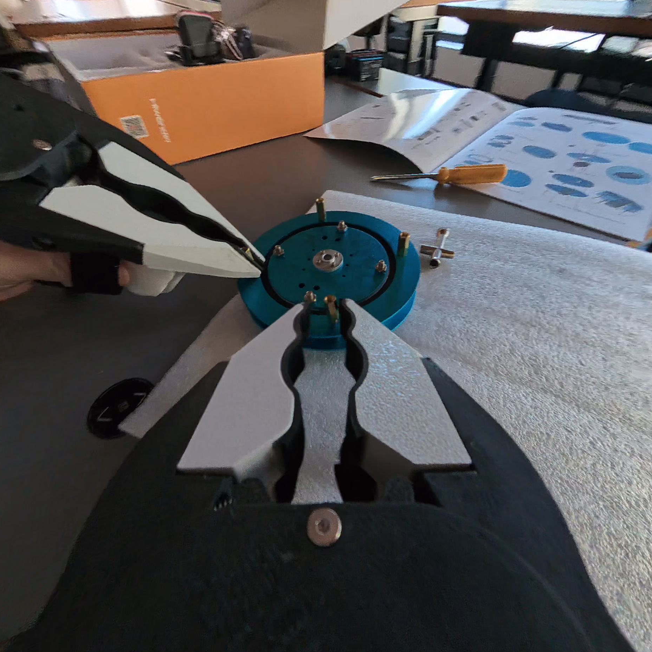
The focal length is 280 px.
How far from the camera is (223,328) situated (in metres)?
0.191

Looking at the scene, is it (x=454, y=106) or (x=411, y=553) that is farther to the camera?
(x=454, y=106)

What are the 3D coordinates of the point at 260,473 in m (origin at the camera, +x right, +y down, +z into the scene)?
(-0.015, 0.035, 0.067)

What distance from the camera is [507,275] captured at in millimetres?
219

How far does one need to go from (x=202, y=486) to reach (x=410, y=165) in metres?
0.400

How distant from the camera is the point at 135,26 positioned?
0.996 metres

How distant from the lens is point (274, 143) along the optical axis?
411mm

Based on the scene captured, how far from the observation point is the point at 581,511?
0.123 metres

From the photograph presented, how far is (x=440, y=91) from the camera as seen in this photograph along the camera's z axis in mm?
500

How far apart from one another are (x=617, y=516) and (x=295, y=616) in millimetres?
161

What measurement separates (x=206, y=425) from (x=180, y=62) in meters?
0.546

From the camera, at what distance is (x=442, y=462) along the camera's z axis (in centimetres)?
6.4

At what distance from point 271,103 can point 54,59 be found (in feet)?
0.962

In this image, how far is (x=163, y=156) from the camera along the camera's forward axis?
0.349 metres

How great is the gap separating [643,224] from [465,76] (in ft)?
13.099

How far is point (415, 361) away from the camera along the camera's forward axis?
0.094 m

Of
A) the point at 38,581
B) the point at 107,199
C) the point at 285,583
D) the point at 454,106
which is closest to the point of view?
the point at 285,583

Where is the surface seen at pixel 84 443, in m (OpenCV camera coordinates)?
(-0.125, 0.061, 0.147)

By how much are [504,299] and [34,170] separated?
27.6 cm

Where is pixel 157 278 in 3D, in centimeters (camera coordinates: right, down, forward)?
(-10.3, -2.9, 17.7)

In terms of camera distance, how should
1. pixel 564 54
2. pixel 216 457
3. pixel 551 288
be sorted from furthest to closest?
pixel 564 54 → pixel 551 288 → pixel 216 457

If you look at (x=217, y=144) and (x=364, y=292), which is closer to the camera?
(x=364, y=292)
